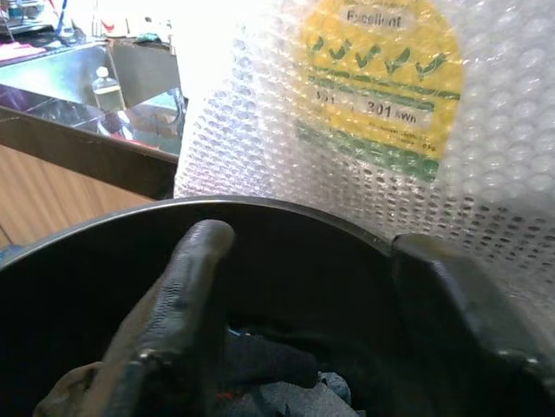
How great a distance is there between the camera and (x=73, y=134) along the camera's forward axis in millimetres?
618

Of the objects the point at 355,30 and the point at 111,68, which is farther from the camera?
the point at 111,68

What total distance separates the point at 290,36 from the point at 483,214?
0.429 feet

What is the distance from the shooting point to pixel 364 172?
0.652 ft

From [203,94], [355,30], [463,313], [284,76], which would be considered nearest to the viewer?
[463,313]

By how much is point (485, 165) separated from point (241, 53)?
5.34 inches

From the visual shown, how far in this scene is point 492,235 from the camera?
0.183m

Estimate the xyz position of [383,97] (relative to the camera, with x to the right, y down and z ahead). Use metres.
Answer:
(0.049, -0.052, 0.166)

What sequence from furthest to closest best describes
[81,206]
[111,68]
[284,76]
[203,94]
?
[111,68]
[81,206]
[203,94]
[284,76]

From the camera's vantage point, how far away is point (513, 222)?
6.78 inches

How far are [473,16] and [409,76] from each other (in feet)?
0.101

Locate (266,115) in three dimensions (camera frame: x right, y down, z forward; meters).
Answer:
(-0.008, -0.055, 0.210)

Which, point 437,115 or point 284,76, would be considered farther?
point 284,76

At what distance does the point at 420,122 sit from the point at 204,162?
0.158 meters

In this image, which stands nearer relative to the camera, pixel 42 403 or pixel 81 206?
pixel 42 403

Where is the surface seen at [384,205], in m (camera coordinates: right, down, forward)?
(0.061, -0.001, 0.206)

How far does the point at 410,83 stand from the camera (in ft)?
0.510

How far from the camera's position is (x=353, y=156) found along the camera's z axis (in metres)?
0.195

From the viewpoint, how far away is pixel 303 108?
19.2cm

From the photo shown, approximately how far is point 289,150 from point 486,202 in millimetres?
111

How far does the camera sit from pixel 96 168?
64.2 cm

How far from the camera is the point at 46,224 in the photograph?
89.9cm

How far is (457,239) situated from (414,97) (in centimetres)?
8.6
